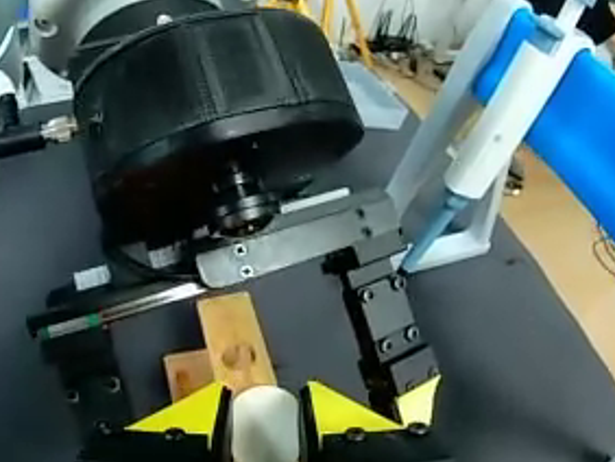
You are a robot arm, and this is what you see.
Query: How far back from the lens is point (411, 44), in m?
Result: 2.574 meters
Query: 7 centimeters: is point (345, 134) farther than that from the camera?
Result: yes
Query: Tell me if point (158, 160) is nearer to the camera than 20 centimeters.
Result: yes
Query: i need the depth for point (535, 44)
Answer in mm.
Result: 208 millimeters
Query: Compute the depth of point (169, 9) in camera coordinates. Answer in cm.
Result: 14.0 centimeters
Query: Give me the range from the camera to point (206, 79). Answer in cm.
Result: 8.2 centimeters
